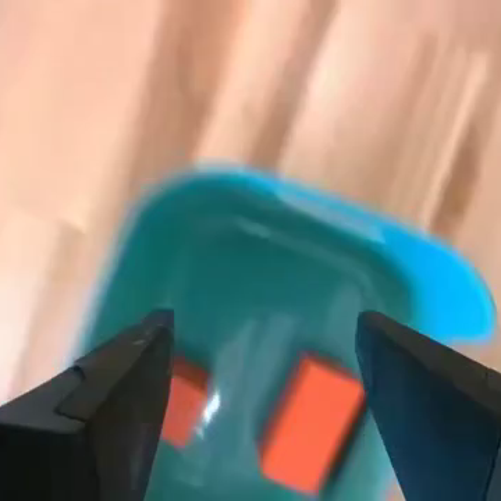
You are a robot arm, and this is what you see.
Q: With respect to the gripper, is the orange block near (188,397) located on the left or on the right?
[A] right
[B] left
A: [B]
Q: Along the direction of approach, how far does the orange block near (188,397) lie ahead of the tips?
[A] 4 centimetres
[B] 8 centimetres
A: [B]
Q: From the wrist camera's point of view, how high or low is the orange block near (188,397) relative to the gripper's aim?
[A] down by 8 centimetres
[B] up by 8 centimetres
A: [A]
